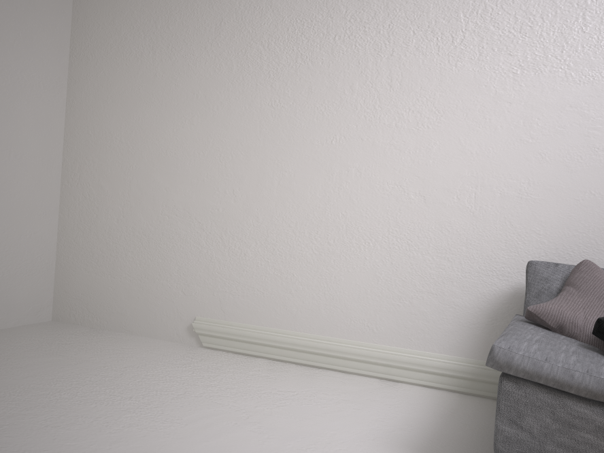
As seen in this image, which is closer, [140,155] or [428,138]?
[428,138]

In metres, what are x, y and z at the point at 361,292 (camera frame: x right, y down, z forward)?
(0.34, 0.38, 3.47)

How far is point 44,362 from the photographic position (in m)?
3.36

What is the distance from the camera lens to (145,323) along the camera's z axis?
162 inches

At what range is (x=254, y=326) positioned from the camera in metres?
3.76

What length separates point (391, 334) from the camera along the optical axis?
3.39 metres

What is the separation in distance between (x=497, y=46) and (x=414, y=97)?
511 millimetres

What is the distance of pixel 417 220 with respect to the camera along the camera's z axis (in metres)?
3.33

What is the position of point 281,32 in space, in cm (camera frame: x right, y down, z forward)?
(-13, -119, 371)

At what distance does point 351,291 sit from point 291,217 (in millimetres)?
580

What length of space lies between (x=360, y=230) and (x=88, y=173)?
208 centimetres

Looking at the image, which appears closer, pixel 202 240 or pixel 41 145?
pixel 202 240

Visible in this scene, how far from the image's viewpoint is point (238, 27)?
151 inches

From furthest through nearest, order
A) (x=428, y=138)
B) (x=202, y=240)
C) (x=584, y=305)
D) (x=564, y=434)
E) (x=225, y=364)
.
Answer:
1. (x=202, y=240)
2. (x=225, y=364)
3. (x=428, y=138)
4. (x=584, y=305)
5. (x=564, y=434)

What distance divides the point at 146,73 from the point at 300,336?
2.06m

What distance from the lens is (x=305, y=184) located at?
3.63 metres

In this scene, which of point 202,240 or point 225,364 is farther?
point 202,240

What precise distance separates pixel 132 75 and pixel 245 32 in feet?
2.98

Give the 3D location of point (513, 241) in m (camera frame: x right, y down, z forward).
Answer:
(1.11, 0.08, 3.11)

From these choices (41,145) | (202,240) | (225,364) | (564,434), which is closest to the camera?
(564,434)

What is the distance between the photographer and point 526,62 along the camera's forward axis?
10.2 ft

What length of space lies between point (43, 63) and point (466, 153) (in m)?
2.94

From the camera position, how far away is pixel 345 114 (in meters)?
3.52
